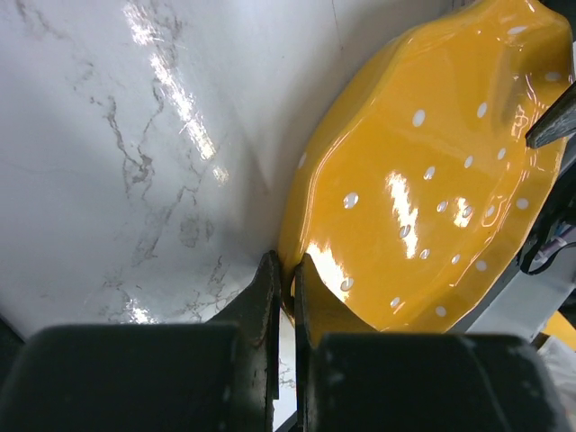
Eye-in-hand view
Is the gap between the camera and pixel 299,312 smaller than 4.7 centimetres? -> nope
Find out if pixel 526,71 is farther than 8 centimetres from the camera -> yep
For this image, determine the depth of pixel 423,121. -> The range from the camera to pixel 423,121 is 15.6 centimetres.
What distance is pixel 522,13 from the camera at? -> Seen from the camera, pixel 522,13 lies at a depth of 15.0 centimetres.
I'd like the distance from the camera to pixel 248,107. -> Pixel 248,107 appears at a camera distance of 11.6 centimetres.
